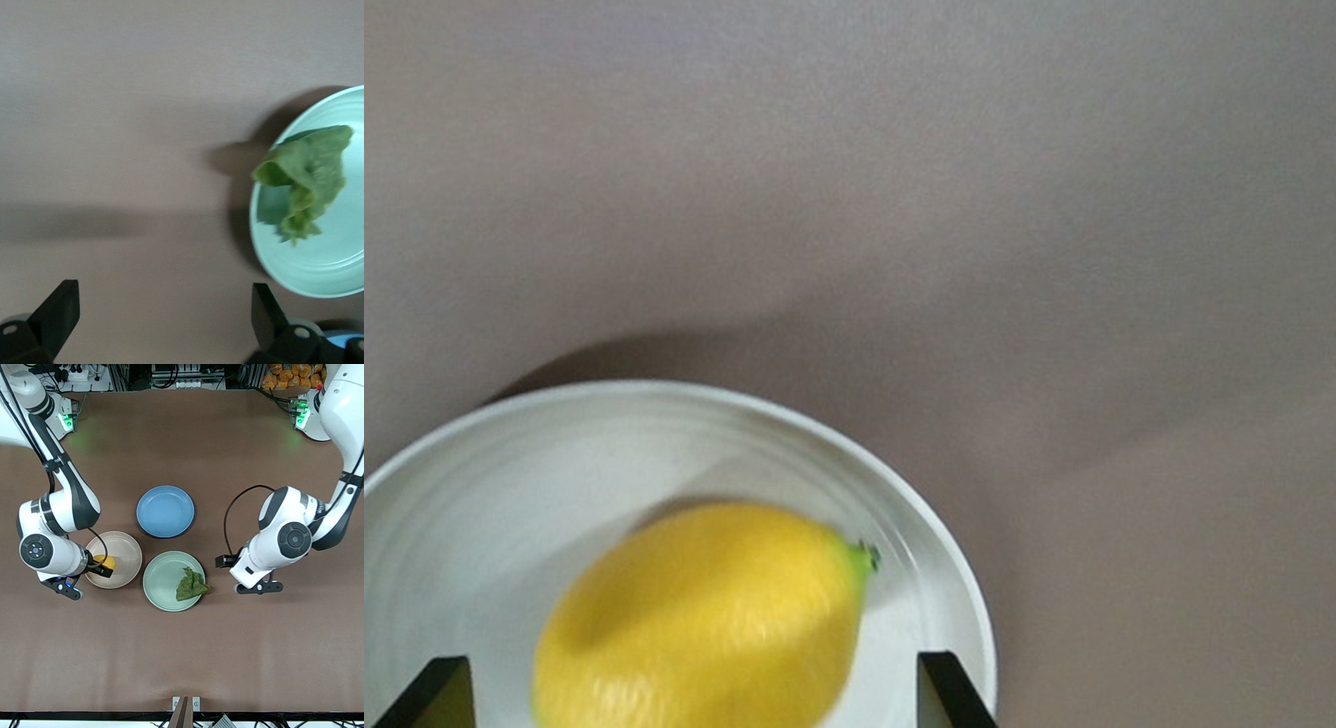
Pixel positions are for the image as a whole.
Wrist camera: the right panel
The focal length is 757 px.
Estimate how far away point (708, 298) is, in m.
0.21
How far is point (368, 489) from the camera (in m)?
0.20
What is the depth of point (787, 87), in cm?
19.1
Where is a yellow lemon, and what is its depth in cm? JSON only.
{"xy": [706, 651], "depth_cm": 17.2}
